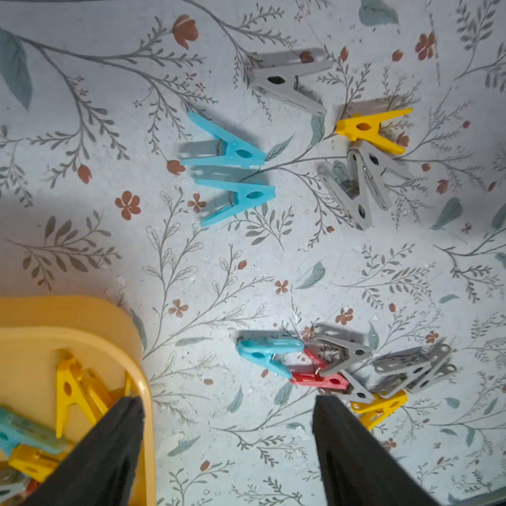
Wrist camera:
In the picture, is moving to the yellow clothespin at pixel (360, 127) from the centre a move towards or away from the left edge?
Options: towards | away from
away from
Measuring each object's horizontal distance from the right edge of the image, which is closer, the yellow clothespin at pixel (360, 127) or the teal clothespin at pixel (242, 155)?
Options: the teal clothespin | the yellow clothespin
the yellow clothespin
